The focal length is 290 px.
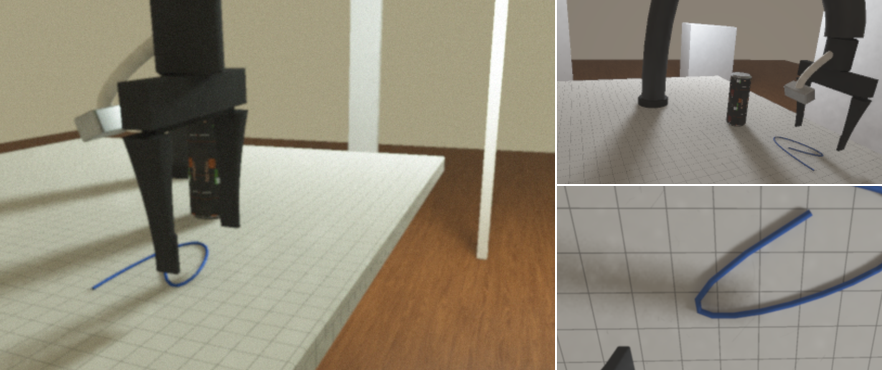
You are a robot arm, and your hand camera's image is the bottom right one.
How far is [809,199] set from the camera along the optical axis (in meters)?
0.123

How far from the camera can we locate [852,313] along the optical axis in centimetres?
14.5

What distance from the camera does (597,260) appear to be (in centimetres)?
14.3

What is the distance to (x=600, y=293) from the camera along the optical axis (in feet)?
0.495

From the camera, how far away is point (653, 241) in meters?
0.137

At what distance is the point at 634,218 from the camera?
133 mm

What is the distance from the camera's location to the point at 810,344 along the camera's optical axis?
0.508 ft

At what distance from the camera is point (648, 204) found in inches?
5.12

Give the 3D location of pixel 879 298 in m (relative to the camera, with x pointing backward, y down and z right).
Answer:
(-0.140, 0.011, 0.082)

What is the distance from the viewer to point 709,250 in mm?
137
